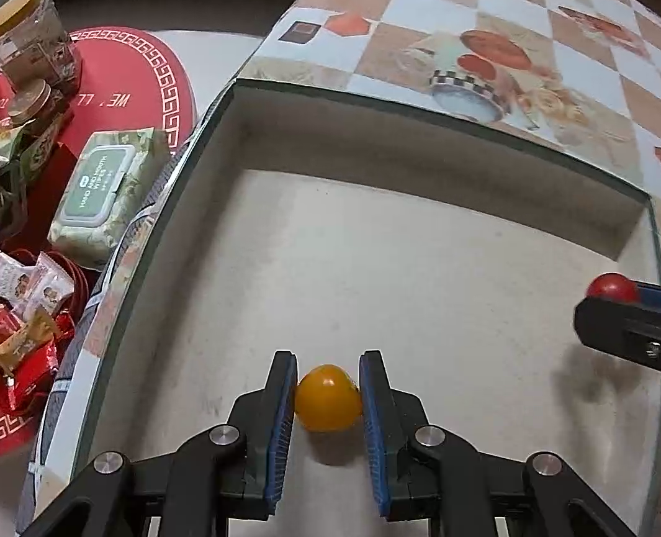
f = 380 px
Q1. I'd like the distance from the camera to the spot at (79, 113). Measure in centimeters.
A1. Approximately 44.7 cm.

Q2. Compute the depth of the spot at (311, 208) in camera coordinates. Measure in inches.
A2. I'd estimate 6.5 in.

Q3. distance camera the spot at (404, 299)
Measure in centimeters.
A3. Close to 15.0 cm.

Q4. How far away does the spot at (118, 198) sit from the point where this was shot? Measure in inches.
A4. Around 12.7 in.

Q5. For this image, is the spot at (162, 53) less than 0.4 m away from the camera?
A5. No

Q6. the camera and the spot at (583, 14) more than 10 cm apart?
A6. Yes

